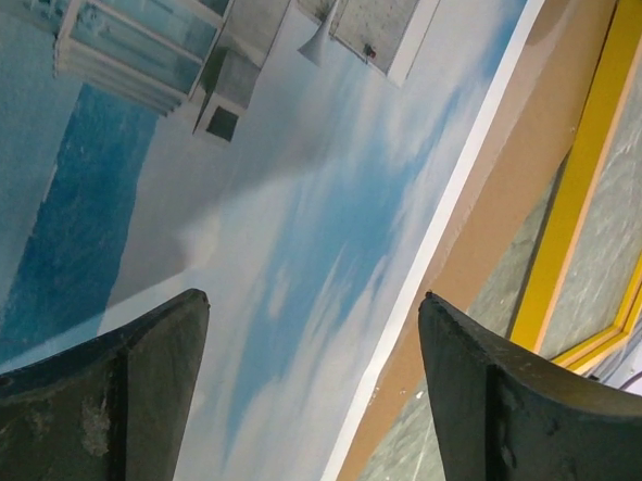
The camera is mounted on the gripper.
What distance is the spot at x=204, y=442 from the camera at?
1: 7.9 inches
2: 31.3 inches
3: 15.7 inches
1
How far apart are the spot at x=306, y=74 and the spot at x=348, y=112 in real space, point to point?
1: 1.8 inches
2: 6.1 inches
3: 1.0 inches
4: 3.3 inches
3
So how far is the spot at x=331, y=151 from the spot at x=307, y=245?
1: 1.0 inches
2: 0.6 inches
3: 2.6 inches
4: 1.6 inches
4
